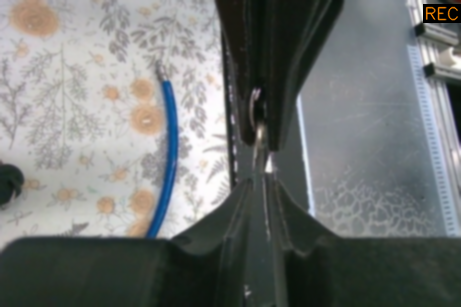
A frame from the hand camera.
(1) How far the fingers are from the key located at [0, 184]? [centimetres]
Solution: 28.8 centimetres
